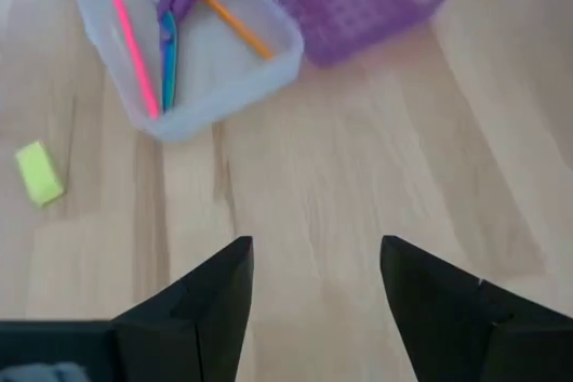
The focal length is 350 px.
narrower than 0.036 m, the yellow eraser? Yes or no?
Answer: yes
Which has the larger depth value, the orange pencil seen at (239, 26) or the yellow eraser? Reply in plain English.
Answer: Depth comparison of the orange pencil seen at (239, 26) and the yellow eraser: the farther is the orange pencil.
